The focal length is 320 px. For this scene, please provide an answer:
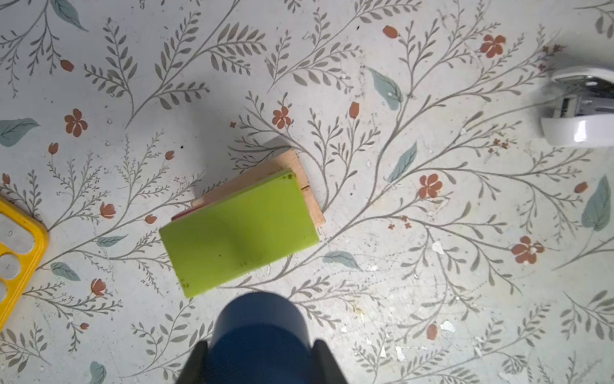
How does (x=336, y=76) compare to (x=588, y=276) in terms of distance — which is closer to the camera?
(x=336, y=76)

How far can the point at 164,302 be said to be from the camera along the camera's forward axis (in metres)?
0.218

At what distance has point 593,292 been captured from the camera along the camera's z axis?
0.799 feet

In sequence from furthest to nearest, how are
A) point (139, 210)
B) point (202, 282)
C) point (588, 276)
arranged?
1. point (588, 276)
2. point (139, 210)
3. point (202, 282)

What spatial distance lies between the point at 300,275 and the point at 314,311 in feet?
0.086

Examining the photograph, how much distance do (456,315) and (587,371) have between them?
0.309 feet

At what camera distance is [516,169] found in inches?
8.99

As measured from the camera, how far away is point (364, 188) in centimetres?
22.1

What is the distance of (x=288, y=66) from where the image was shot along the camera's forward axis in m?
0.206

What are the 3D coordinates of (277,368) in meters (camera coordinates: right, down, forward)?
(-0.009, 0.044, 0.087)

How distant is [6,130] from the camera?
0.192 meters

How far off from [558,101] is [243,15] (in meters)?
0.201

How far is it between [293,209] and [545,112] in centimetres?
19.1

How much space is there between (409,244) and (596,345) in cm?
14.0

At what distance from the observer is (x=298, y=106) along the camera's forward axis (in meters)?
0.210

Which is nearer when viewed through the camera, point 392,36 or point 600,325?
point 392,36

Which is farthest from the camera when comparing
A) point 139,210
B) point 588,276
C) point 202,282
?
point 588,276

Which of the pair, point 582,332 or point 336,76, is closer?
point 336,76

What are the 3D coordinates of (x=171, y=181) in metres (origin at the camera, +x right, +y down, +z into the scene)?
(-0.095, -0.007, 0.208)

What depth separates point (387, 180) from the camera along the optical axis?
222 mm

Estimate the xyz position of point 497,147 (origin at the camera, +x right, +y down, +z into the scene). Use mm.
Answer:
(120, -28, 225)

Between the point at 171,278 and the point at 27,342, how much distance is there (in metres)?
0.122

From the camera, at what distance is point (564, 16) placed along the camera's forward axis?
218mm
